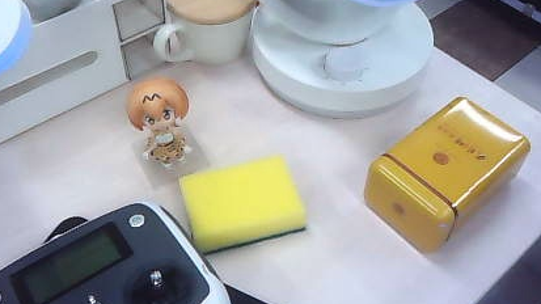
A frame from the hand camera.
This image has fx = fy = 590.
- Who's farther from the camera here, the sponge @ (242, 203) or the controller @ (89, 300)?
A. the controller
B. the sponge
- B
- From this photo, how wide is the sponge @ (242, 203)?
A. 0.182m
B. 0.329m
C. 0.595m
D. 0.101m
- D
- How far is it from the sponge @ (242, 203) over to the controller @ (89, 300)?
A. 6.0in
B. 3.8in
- A
